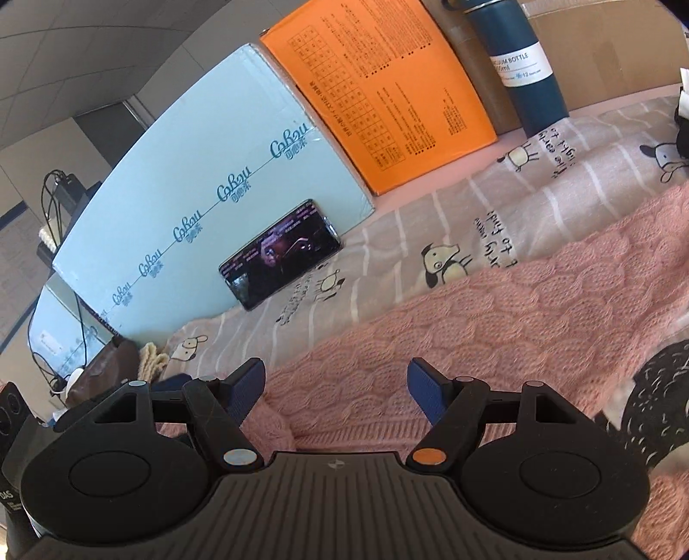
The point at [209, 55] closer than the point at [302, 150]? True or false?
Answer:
false
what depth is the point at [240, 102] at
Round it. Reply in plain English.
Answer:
Around 33 cm.
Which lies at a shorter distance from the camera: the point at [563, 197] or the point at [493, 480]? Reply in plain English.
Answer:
The point at [493, 480].
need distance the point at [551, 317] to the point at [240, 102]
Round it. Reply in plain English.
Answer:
Close to 37 cm.
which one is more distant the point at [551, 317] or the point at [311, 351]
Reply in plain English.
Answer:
The point at [311, 351] is farther.
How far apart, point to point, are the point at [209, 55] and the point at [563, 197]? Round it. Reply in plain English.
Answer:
That's roughly 429 cm.
